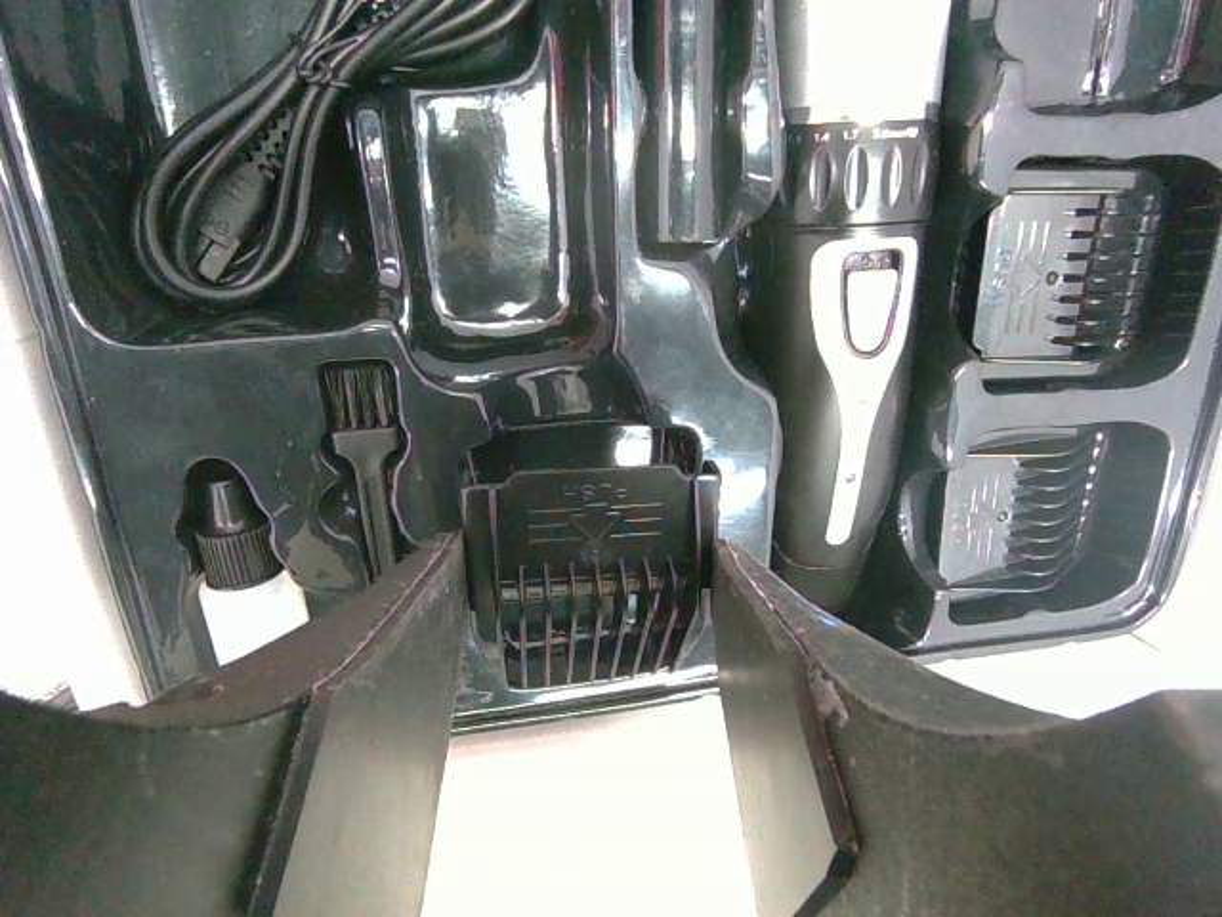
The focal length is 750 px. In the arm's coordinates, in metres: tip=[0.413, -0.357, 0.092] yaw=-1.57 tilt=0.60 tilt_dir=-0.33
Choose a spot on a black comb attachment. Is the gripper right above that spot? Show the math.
Black comb attachment: pixel (589, 554)
Where the gripper would land: (589, 556)
Error right in the picture ~ -0.001 m
Error up in the picture ~ 0.003 m
Picture right, in the arm's axes = (cos(yaw), sin(yaw)) = (cos(-1.57), sin(-1.57)) = (0.001, -1.000)
Picture up, in the arm's axes = (-sin(yaw), cos(yaw)) = (1.000, 0.001)
Move = error right * picture right + error up * picture up = -0.001 * (0.001, -1.000) + 0.003 * (1.000, 0.001) = (0.003, 0.001) m
Target = tip + move = (0.413, -0.357) + (0.003, 0.001) = (0.416, -0.356) m
Distance to move = sqrt(0.003**2 + 0.001**2) = 0.003 m
Lined up (within 0.02 m)? 0.003 < 0.02, so yes
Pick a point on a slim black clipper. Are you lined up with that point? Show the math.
Slim black clipper: pixel (850, 365)
Where the gripper would land: (589, 556)
Error right in the picture ~ 0.062 m
Error up in the picture ~ 0.033 m
Picture right, in the arm's axes = (cos(yaw), sin(yaw)) = (cos(-1.57), sin(-1.57)) = (0.001, -1.000)
Picture up, in the arm's axes = (-sin(yaw), cos(yaw)) = (1.000, 0.001)
Move = error right * picture right + error up * picture up = 0.062 * (0.001, -1.000) + 0.033 * (1.000, 0.001) = (0.033, -0.062) m
Target = tip + move = (0.413, -0.357) + (0.033, -0.062) = (0.446, -0.419) m
Distance to move = sqrt(0.033**2 + (-0.062)**2) = 0.070 m
Lined up (within 0.02 m)? 0.070 >= 0.02, so no
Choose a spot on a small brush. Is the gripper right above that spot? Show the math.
Small brush: pixel (358, 449)
Where the gripper would land: (589, 556)
Error right in the picture ~ -0.044 m
Error up in the picture ~ 0.019 m
Picture right, in the arm's axes = (cos(yaw), sin(yaw)) = (cos(-1.57), sin(-1.57)) = (0.001, -1.000)
Picture up, in the arm's axes = (-sin(yaw), cos(yaw)) = (1.000, 0.001)
Move = error right * picture right + error up * picture up = -0.044 * (0.001, -1.000) + 0.019 * (1.000, 0.001) = (0.019, 0.044) m
Target = tip + move = (0.413, -0.357) + (0.019, 0.044) = (0.432, -0.313) m
Distance to move = sqrt(0.019**2 + 0.044**2) = 0.048 m
Lined up (within 0.02 m)? 0.048 >= 0.02, so no
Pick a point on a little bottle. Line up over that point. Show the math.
Little bottle: pixel (241, 554)
Where the gripper would land: (589, 556)
Error right in the picture ~ -0.070 m
Error up in the picture ~ -0.003 m
Picture right, in the arm's axes = (cos(yaw), sin(yaw)) = (cos(-1.57), sin(-1.57)) = (0.001, -1.000)
Picture up, in the arm's axes = (-sin(yaw), cos(yaw)) = (1.000, 0.001)
Move = error right * picture right + error up * picture up = -0.070 * (0.001, -1.000) + (-0.003) * (1.000, 0.001) = (-0.003, 0.070) m
Target = tip + move = (0.413, -0.357) + (-0.003, 0.070) = (0.410, -0.287) m
Distance to move = sqrt((-0.003)**2 + 0.070**2) = 0.070 m
Lined up already (within 0.02 m)? 0.070 >= 0.02, so no
